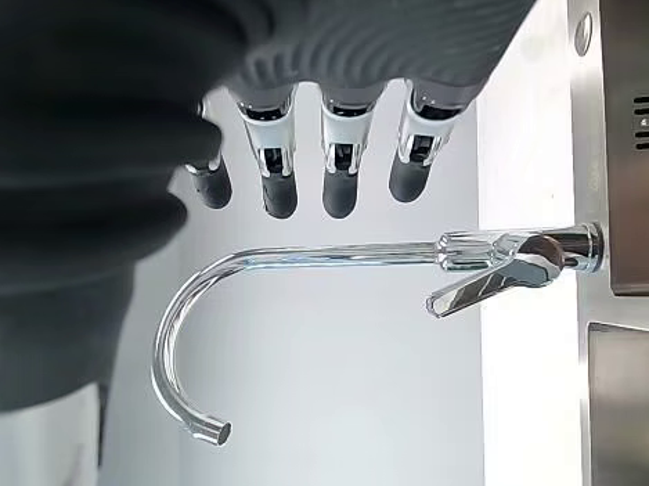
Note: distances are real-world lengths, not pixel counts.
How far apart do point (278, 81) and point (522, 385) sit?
68.8cm

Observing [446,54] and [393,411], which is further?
[393,411]

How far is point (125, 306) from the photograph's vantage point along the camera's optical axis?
66 mm

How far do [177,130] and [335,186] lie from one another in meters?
0.12

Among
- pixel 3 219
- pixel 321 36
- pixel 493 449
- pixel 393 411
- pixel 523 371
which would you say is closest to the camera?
pixel 3 219

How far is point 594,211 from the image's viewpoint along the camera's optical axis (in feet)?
1.33

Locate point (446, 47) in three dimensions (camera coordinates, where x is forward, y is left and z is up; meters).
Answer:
(0.086, -0.023, 0.037)

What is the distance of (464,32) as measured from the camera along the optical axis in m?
0.08

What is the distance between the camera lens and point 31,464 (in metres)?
0.06

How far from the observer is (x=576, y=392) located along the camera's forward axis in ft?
1.43

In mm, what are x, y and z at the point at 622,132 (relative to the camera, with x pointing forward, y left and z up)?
(398, -259, 96)

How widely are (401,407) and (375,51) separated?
1.40 metres

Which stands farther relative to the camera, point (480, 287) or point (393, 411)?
point (393, 411)

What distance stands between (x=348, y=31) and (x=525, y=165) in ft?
2.21

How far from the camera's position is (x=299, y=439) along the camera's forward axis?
143.8 cm

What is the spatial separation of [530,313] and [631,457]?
26.2 cm

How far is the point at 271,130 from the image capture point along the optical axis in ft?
0.50

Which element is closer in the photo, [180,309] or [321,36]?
[321,36]

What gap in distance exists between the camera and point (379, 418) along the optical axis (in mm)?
1371

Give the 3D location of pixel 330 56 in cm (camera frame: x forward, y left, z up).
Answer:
(8.4, -0.1, 3.5)

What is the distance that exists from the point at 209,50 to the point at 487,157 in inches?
39.31

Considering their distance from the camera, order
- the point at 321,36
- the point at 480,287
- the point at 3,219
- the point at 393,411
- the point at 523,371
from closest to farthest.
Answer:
the point at 3,219 → the point at 321,36 → the point at 480,287 → the point at 523,371 → the point at 393,411

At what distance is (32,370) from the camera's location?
2.16 inches
